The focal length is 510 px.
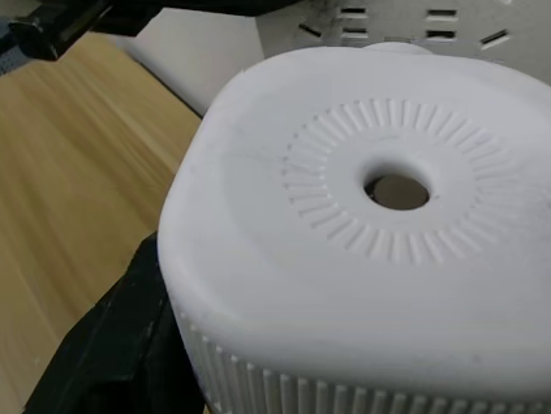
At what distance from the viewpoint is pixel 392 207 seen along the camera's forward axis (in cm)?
6.9

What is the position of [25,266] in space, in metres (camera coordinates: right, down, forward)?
(-0.185, 0.043, 0.400)

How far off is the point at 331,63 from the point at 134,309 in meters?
0.046

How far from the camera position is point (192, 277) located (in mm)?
59

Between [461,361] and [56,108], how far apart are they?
52.4 cm

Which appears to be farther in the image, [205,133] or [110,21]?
[110,21]

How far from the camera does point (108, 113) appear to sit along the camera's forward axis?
1.622 feet

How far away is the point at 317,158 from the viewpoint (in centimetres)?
6.8

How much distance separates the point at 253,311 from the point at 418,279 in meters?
0.019

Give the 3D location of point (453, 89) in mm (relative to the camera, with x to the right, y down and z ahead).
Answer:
(27, -18, 74)

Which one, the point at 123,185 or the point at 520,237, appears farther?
the point at 123,185

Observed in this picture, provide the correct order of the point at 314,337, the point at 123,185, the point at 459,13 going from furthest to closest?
1. the point at 123,185
2. the point at 459,13
3. the point at 314,337

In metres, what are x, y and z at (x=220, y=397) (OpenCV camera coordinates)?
(-0.007, 0.024, 0.067)

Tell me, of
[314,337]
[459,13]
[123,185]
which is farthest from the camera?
[123,185]

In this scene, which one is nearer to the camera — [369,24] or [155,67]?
[369,24]

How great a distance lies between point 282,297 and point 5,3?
15.9 cm

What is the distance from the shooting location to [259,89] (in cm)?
7.6

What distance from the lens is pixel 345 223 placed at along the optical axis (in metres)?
0.062

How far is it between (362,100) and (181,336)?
41 mm

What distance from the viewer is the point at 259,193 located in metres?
0.063

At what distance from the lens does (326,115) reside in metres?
0.073

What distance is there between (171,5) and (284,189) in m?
0.101

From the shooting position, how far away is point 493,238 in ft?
0.196
